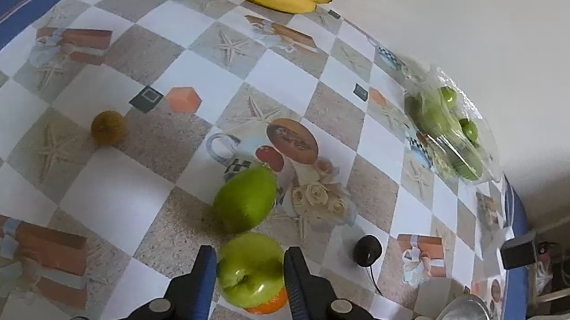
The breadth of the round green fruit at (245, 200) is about 35 millimetres.
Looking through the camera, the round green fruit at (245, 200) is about 181 millimetres away.
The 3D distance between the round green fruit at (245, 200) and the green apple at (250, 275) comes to 77 millimetres.
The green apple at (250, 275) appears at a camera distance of 109 millimetres.
